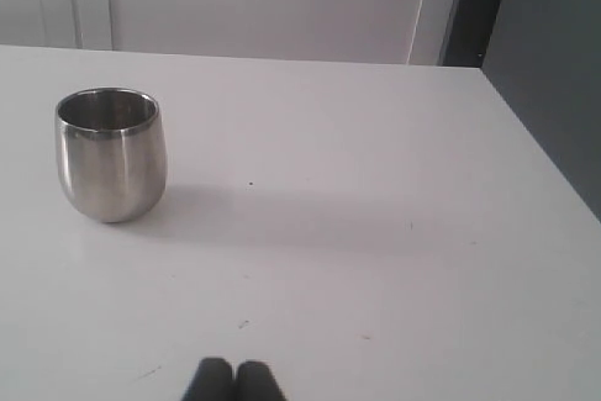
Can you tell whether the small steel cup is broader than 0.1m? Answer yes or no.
no
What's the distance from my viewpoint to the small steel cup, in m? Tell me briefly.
Its depth is about 0.404m.
